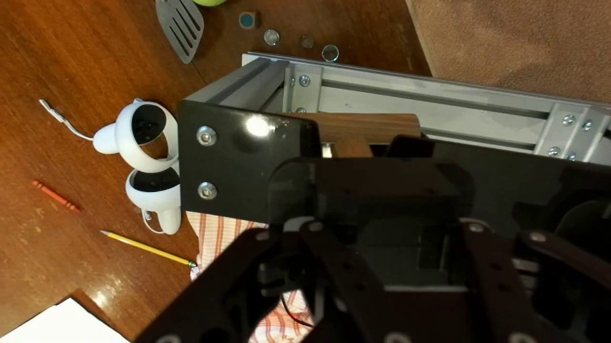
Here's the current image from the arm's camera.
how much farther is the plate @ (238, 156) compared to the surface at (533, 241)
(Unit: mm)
112 mm
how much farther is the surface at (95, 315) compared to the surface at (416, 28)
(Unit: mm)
274 mm
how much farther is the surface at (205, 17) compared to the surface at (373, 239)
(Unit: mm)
314 mm
